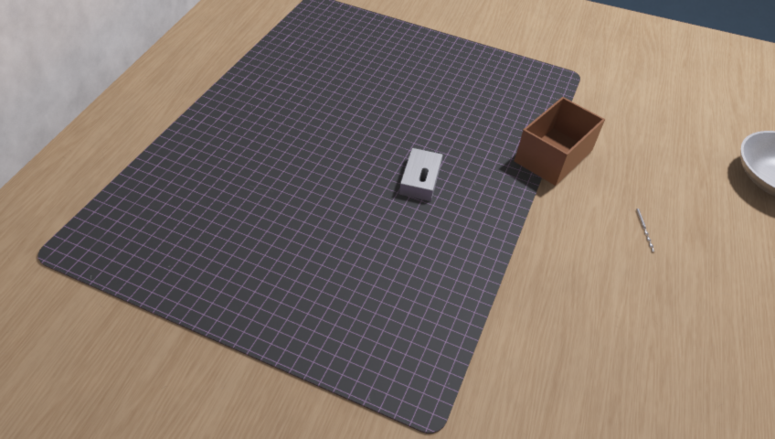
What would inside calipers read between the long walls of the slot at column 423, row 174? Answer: 0.8 cm
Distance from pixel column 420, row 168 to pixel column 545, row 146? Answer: 14.9 cm
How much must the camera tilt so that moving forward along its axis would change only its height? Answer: 42°
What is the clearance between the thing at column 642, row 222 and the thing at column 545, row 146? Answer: 9.0 cm
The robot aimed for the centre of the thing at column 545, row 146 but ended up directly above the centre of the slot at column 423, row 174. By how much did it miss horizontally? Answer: 18.3 cm
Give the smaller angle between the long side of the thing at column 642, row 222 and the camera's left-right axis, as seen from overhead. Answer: 88°
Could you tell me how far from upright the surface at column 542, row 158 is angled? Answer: 0°
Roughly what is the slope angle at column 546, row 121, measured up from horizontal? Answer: 90°
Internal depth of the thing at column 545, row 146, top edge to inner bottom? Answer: 4.9 cm
